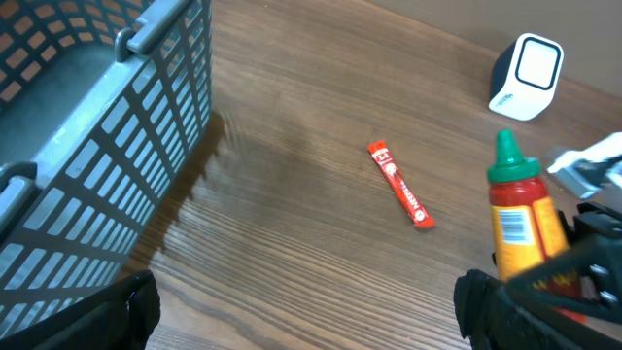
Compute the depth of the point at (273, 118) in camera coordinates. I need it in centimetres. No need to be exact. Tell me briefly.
The camera sees the point at (273, 118) at a depth of 50 centimetres.
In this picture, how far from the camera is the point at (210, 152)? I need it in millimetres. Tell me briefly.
The depth of the point at (210, 152) is 461 millimetres.
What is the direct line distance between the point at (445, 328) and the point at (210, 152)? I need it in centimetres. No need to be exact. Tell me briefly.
The point at (445, 328) and the point at (210, 152) are 41 centimetres apart.
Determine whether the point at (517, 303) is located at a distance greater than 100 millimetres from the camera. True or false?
false
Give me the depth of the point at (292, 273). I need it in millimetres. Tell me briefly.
Looking through the camera, the point at (292, 273) is about 420 millimetres away.
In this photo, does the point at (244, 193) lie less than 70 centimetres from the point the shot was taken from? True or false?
true
